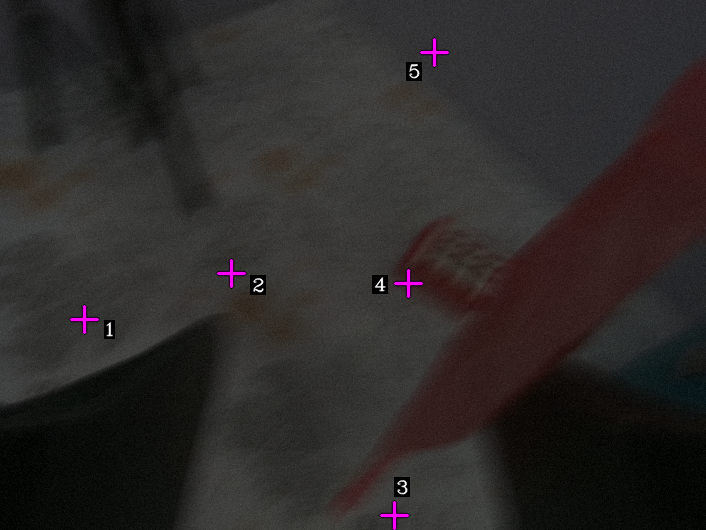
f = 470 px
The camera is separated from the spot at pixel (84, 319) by 0.418 meters.
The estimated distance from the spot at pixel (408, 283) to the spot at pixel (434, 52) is 0.319 meters.
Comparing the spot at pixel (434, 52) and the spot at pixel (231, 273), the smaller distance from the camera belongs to the spot at pixel (231, 273).
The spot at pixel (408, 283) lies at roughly 0.484 meters from the camera.
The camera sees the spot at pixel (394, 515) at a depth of 0.378 meters.
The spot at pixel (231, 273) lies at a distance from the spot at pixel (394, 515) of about 0.260 meters.
